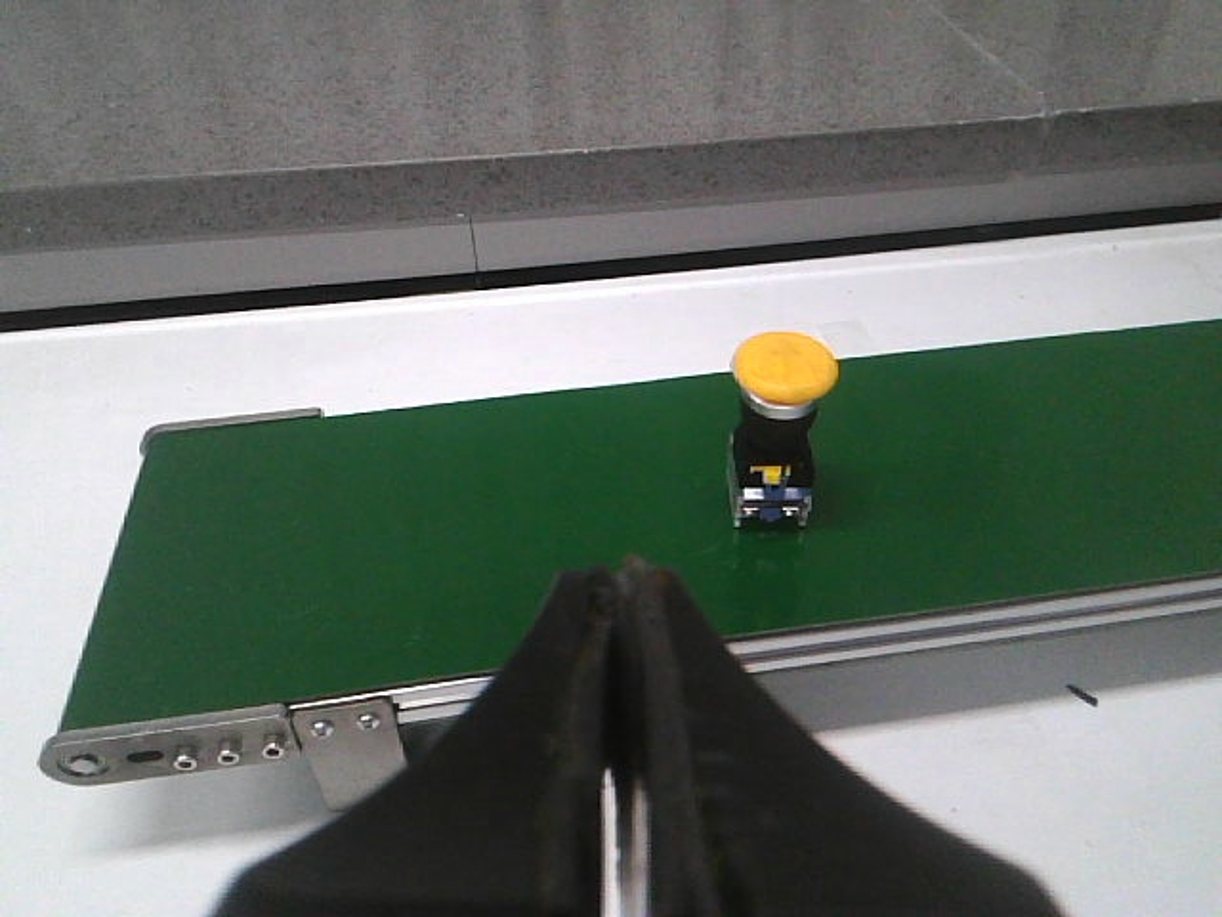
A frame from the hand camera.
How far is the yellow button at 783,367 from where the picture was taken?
33.9cm
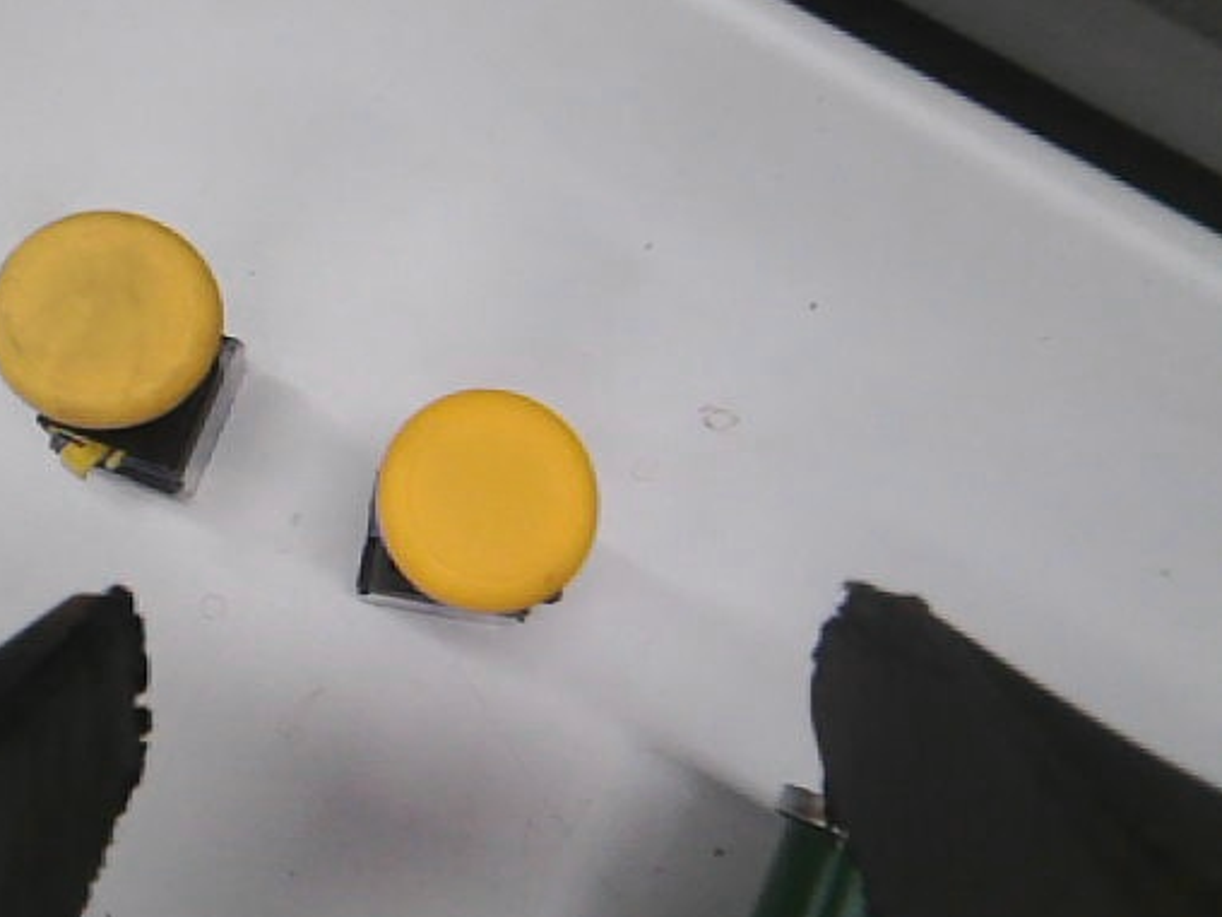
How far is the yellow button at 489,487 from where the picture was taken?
20.2cm
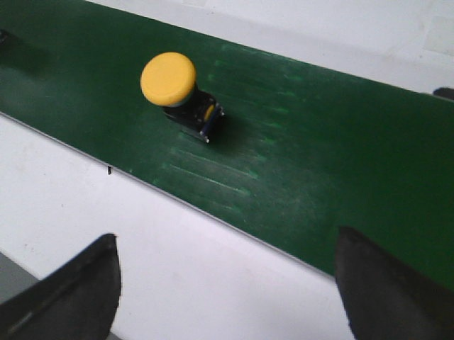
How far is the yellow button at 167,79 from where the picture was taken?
22.4cm
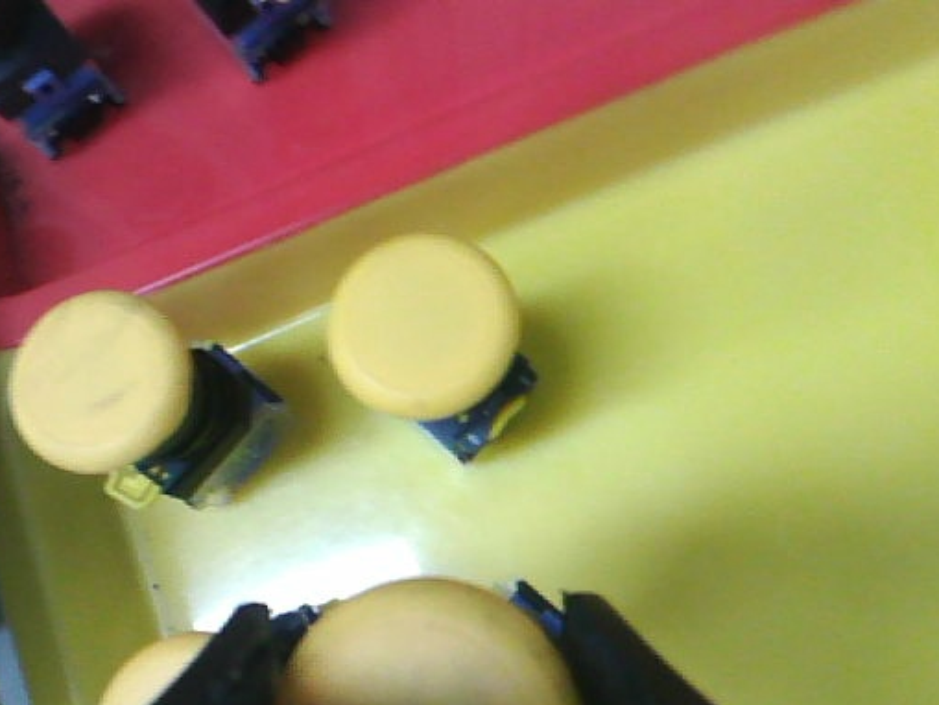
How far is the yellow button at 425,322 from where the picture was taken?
17.7cm
